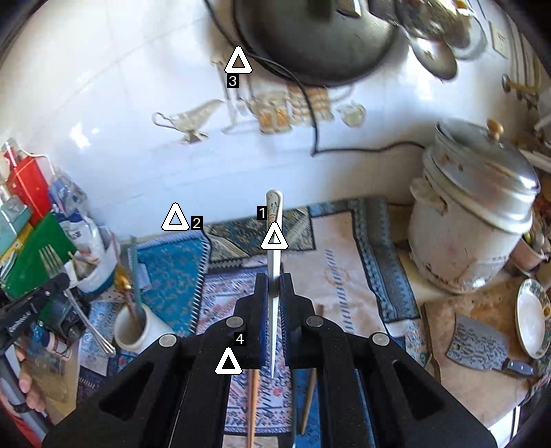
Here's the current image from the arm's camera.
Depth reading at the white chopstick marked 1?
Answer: about 12.3 cm
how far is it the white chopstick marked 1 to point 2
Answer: about 40.8 cm
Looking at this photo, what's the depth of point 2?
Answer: about 46.4 cm
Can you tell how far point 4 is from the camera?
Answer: about 6.2 cm
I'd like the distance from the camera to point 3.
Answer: about 24.8 cm
